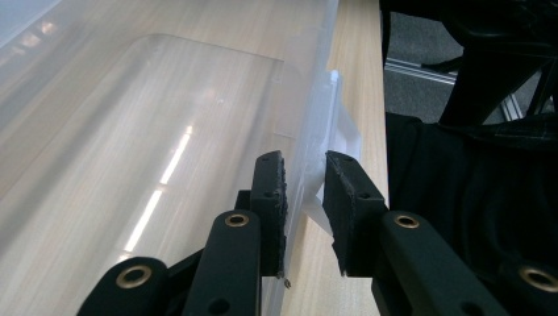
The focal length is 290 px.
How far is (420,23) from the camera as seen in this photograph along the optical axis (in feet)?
4.961

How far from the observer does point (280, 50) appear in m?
0.302

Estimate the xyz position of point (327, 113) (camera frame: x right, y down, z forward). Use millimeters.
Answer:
(20, -19, 120)

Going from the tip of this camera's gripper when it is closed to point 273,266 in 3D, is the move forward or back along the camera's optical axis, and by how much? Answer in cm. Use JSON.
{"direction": "back", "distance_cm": 3.3}

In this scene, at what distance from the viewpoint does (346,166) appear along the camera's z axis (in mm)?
93

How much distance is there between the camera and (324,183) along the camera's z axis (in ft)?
0.342

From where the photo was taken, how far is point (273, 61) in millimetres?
290

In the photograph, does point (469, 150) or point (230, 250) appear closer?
point (230, 250)

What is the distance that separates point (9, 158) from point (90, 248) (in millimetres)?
97

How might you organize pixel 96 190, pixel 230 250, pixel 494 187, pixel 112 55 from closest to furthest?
pixel 230 250 → pixel 96 190 → pixel 112 55 → pixel 494 187

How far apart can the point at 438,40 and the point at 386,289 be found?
1.712 meters

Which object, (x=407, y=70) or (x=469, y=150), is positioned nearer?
(x=469, y=150)

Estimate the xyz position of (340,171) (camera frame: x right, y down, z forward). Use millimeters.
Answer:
(19, 4, 89)

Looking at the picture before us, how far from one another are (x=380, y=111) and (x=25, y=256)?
0.289m

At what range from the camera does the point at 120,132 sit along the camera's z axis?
226 mm

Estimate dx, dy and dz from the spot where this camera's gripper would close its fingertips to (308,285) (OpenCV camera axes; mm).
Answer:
(9, 74, 69)

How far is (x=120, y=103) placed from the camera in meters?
0.241

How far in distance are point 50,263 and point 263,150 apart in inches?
6.15

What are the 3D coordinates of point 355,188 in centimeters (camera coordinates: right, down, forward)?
(2.1, 0.9, 7.9)

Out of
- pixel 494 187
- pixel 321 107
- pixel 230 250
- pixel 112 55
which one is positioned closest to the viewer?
pixel 230 250

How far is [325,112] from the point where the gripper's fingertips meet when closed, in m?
0.029

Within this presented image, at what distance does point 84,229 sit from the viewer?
0.184 metres

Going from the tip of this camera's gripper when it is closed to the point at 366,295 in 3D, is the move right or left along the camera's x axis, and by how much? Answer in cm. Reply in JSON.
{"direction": "right", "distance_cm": 4.6}

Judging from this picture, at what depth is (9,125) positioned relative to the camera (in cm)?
21.7

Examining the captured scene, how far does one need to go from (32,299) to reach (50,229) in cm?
4.1

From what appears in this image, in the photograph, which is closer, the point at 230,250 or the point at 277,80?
the point at 230,250

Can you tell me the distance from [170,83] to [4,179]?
5.42 inches
